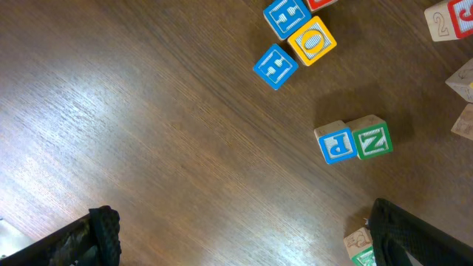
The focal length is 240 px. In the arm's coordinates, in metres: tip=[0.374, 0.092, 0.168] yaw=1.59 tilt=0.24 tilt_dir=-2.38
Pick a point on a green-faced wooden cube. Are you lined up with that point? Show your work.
Green-faced wooden cube: pixel (368, 128)
Going straight down, the gripper lands at: (262, 120)
Offset right in the image ≈ 0.097 m
Offset up in the image ≈ 0.004 m
Image right, in the arm's axes = (cos(yaw), sin(yaw)) = (cos(1.59), sin(1.59)) = (-0.019, 1.000)
Image up, in the arm's axes = (-sin(yaw), cos(yaw)) = (-1.000, -0.019)
Move = offset right · image right + offset up · image up = 0.097 · (-0.019, 1.000) + 0.004 · (-1.000, -0.019) = (-0.006, 0.097) m
Goal = tip + move = (0.374, 0.092) + (-0.006, 0.097) = (0.368, 0.189) m
Length of the move = √((-0.006)² + 0.097²) = 0.097 m
Lined up (within 0.02 m)? 0.097 ≥ 0.02, so no
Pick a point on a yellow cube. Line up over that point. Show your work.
Yellow cube: pixel (311, 41)
Going straight down, the gripper lands at: (262, 120)
Offset right in the image ≈ 0.041 m
Offset up in the image ≈ 0.078 m
Image right, in the arm's axes = (cos(yaw), sin(yaw)) = (cos(1.59), sin(1.59)) = (-0.019, 1.000)
Image up, in the arm's axes = (-sin(yaw), cos(yaw)) = (-1.000, -0.019)
Move = offset right · image right + offset up · image up = 0.041 · (-0.019, 1.000) + 0.078 · (-1.000, -0.019) = (-0.079, 0.040) m
Goal = tip + move = (0.374, 0.092) + (-0.079, 0.040) = (0.295, 0.132) m
Length of the move = √((-0.079)² + 0.040²) = 0.089 m
Already lined up (within 0.02 m)? 0.089 ≥ 0.02, so no
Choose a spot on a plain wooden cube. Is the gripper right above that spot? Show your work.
Plain wooden cube: pixel (460, 80)
Going straight down, the gripper lands at: (262, 120)
Offset right in the image ≈ 0.170 m
Offset up in the image ≈ 0.047 m
Image right, in the arm's axes = (cos(yaw), sin(yaw)) = (cos(1.59), sin(1.59)) = (-0.019, 1.000)
Image up, in the arm's axes = (-sin(yaw), cos(yaw)) = (-1.000, -0.019)
Move = offset right · image right + offset up · image up = 0.170 · (-0.019, 1.000) + 0.047 · (-1.000, -0.019) = (-0.050, 0.169) m
Goal = tip + move = (0.374, 0.092) + (-0.050, 0.169) = (0.324, 0.261) m
Length of the move = √((-0.050)² + 0.169²) = 0.176 m
Lined up (within 0.02 m)? 0.176 ≥ 0.02, so no
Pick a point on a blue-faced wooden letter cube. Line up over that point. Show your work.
Blue-faced wooden letter cube: pixel (276, 66)
Going straight down, the gripper lands at: (262, 120)
Offset right in the image ≈ 0.012 m
Offset up in the image ≈ 0.057 m
Image right, in the arm's axes = (cos(yaw), sin(yaw)) = (cos(1.59), sin(1.59)) = (-0.019, 1.000)
Image up, in the arm's axes = (-sin(yaw), cos(yaw)) = (-1.000, -0.019)
Move = offset right · image right + offset up · image up = 0.012 · (-0.019, 1.000) + 0.057 · (-1.000, -0.019) = (-0.057, 0.011) m
Goal = tip + move = (0.374, 0.092) + (-0.057, 0.011) = (0.317, 0.103) m
Length of the move = √((-0.057)² + 0.011²) = 0.058 m
Already lined up (within 0.02 m)? 0.058 ≥ 0.02, so no
